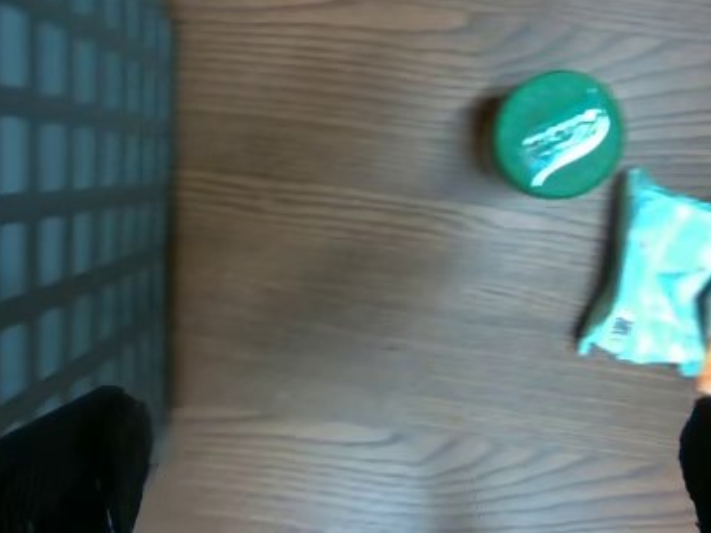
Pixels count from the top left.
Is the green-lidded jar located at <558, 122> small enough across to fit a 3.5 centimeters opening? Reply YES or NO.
NO.
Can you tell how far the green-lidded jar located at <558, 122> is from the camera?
28.2 centimeters.
